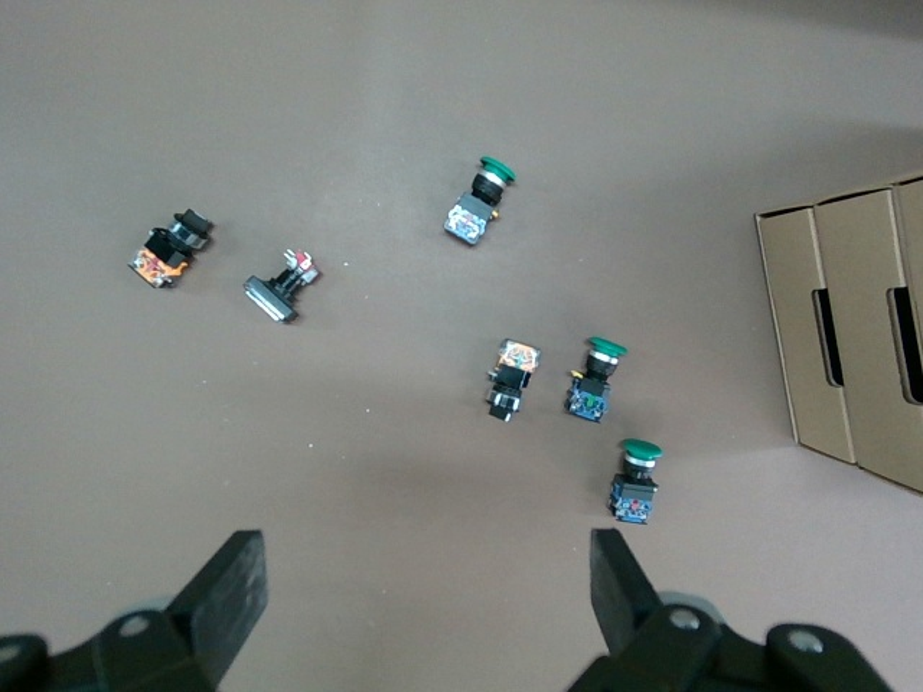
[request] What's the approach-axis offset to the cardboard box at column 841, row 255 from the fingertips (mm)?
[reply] roughly 290 mm
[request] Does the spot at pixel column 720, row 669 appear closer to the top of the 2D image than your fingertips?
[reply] no
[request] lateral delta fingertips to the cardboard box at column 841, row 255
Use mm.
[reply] 315 mm to the right
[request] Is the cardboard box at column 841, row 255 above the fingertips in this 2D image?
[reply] yes
